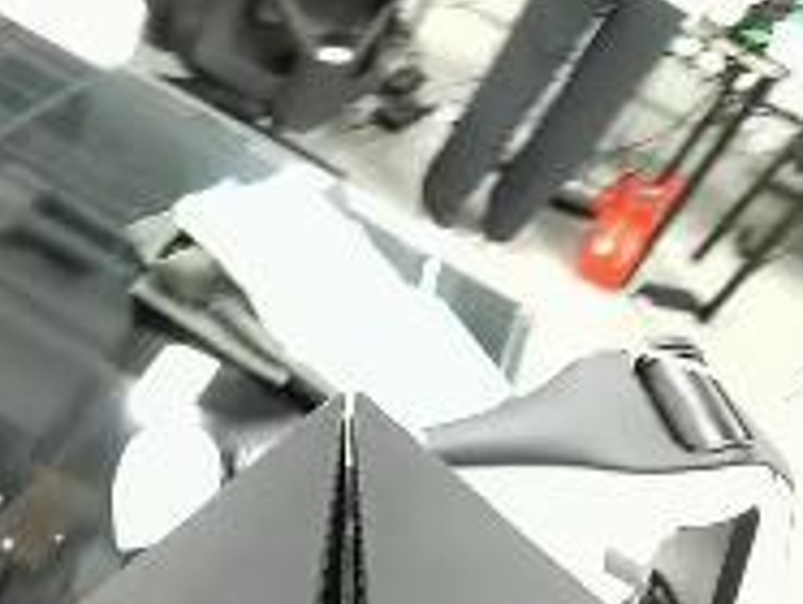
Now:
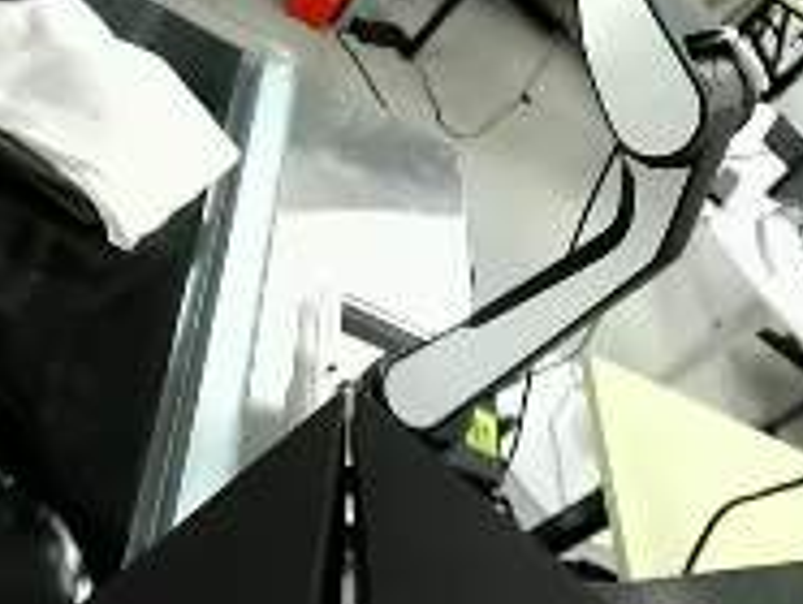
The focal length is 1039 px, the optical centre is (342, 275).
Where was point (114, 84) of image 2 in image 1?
[399, 324]
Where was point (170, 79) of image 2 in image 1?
[453, 323]
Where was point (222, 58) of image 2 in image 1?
[500, 307]
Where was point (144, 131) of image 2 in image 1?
[423, 366]
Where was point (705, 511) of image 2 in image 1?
out of view
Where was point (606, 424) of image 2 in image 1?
out of view
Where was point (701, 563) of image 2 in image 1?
out of view
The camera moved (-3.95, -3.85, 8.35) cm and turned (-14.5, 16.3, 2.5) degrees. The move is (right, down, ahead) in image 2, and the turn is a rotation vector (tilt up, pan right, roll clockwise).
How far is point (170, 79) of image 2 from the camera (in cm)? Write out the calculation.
Same point in image 1: (453, 323)
Lens distortion: small
Corrected for the turn = (453, 323) rotated by (14.5, -16.3, -2.5) degrees = (149, 56)
Parallax in y = 56 - 79 = -23 px
Pixels from centre = 56 - 275 = -219 px
Depth = (focal length * move down - pixels from centre * move ahead) / parallax = (1039 * (-3.85) - (-219) * 8.35) / (-23) = (-4000.15 - (-1828.65)) / (-23) = -2171.5 / (-23) = 94.4 cm
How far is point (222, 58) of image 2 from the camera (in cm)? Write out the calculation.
Same point in image 1: (500, 307)
Lens distortion: small
Corrected for the turn = (500, 307) rotated by (14.5, -16.3, -2.5) degrees = (196, 38)
Parallax in x = 196 - 222 = -26 px
Pixels from centre = 196 - 342 = -146 px
Depth = (focal length * move right - pixels from centre * move ahead) / parallax = (1039 * (-3.95) - (-146) * 8.35) / (-26) = (-4104.05 - (-1219.1)) / (-26) = -2884.95 / (-26) = 111.0 cm
